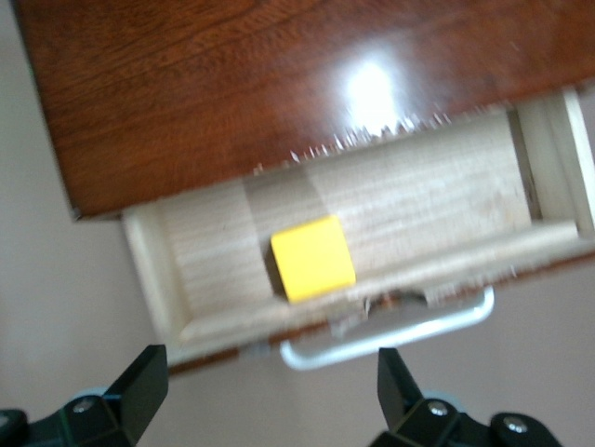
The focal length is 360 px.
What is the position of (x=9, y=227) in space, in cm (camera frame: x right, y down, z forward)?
(-30.9, 0.3, 37.9)

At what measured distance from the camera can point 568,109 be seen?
0.24m

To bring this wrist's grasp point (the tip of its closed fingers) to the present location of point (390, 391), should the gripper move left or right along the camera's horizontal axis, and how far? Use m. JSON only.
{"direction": "right", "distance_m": 0.043}

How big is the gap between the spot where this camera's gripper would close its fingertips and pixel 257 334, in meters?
0.07

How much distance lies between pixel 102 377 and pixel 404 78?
0.41 metres

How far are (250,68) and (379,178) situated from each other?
137mm

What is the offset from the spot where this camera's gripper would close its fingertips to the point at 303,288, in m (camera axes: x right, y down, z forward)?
(0.013, -0.016, 0.084)

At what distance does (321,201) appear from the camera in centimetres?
29.2

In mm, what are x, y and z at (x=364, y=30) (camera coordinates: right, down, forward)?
(37, -111, 204)

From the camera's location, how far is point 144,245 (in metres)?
0.24

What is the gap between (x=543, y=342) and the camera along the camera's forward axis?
423 millimetres

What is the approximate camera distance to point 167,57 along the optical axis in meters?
0.20

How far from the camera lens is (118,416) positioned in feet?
0.36

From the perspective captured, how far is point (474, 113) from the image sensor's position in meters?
0.21

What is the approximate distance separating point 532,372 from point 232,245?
1.276 feet

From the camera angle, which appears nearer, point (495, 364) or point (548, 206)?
point (548, 206)

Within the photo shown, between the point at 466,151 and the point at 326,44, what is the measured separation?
154 millimetres

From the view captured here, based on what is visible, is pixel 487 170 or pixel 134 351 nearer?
pixel 487 170

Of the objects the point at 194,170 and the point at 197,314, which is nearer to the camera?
the point at 194,170

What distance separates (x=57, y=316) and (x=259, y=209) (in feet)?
0.89

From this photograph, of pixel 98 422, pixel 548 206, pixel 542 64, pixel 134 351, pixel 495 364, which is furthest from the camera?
pixel 495 364

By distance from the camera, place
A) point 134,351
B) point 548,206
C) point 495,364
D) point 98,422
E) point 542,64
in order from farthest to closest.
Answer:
1. point 495,364
2. point 134,351
3. point 548,206
4. point 542,64
5. point 98,422

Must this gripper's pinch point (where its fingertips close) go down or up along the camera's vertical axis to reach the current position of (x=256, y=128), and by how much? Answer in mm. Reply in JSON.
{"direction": "up", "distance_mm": 115}

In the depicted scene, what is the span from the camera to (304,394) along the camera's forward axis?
1.378 ft

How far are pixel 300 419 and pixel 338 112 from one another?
1.194 ft

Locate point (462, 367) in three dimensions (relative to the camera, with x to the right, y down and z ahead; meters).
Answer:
(0.192, 0.168, 0.422)

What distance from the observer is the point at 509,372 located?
42.3cm
